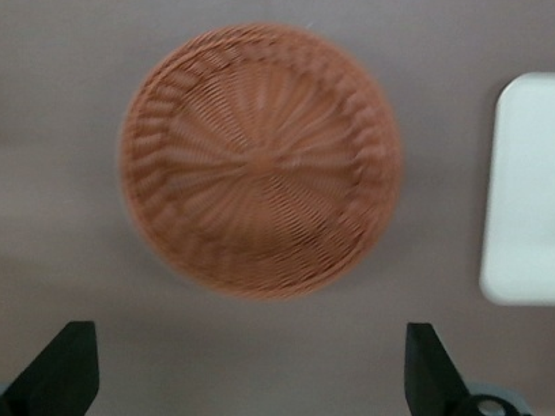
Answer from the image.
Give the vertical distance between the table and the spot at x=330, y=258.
1.7 inches.

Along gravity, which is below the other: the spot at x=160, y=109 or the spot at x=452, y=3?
The spot at x=452, y=3.

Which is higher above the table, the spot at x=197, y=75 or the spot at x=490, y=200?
The spot at x=197, y=75.

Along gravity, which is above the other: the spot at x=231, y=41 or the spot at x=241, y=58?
The spot at x=231, y=41.

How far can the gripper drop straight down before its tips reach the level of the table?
17.4 inches.

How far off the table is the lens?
23.3 inches.

